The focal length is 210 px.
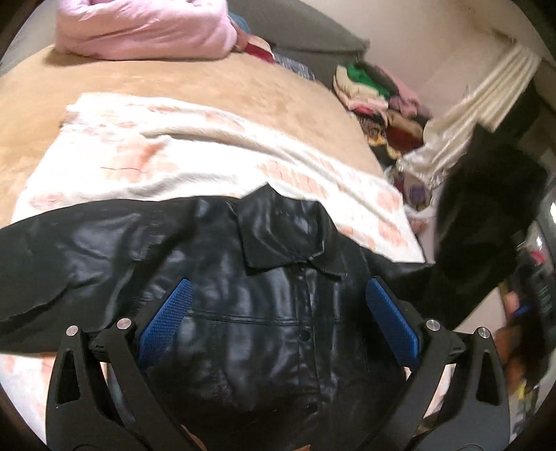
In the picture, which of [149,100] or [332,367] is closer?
[332,367]

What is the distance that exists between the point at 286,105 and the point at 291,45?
3.679ft

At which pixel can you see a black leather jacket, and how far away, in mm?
(264, 305), 255 mm

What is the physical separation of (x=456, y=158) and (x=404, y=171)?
1.806 ft

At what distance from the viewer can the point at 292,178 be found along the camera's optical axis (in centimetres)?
46.0

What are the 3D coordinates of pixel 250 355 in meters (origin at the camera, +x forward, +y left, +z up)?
(0.205, 0.031, -0.152)

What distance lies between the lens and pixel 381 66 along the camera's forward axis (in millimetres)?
1537

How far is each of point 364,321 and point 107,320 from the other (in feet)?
1.16

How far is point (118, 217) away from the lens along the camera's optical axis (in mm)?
197

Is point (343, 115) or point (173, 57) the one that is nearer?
point (173, 57)

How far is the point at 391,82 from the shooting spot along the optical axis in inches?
49.72

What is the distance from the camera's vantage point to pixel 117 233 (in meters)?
0.19

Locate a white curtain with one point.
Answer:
[479, 104]

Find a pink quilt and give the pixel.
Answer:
[145, 27]

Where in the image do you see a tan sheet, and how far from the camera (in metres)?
(208, 83), 0.570 metres

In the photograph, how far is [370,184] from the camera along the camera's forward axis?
2.276 ft

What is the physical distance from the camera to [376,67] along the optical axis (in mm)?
1422

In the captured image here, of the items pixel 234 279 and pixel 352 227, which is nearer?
pixel 234 279

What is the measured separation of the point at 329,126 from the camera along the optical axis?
853 millimetres

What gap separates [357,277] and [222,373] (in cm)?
26.1

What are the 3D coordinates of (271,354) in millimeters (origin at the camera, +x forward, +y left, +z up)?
(218, 8, -158)
